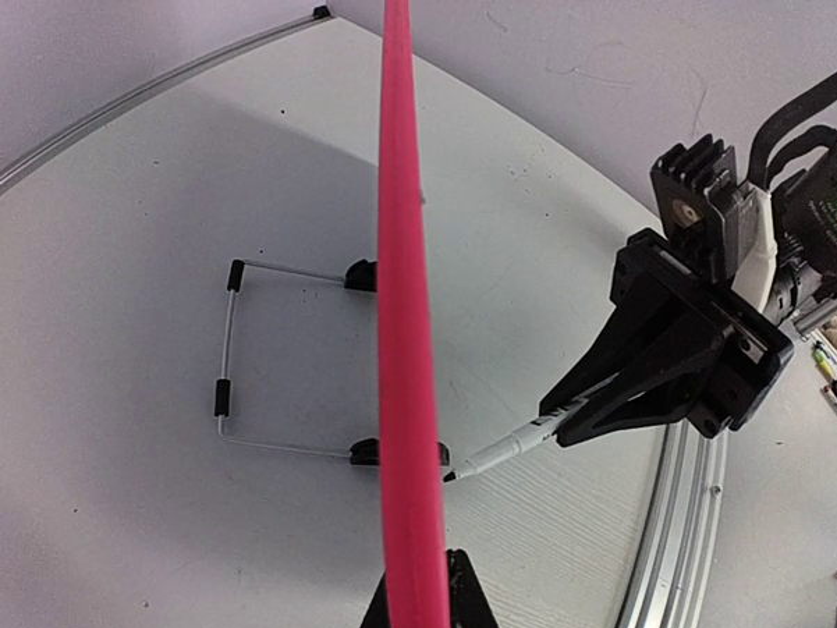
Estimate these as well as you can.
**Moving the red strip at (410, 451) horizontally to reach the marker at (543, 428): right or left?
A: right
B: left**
A: right

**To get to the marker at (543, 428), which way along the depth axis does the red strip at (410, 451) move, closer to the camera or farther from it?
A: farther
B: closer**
A: farther

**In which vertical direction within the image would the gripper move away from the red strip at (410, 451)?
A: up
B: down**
B: down

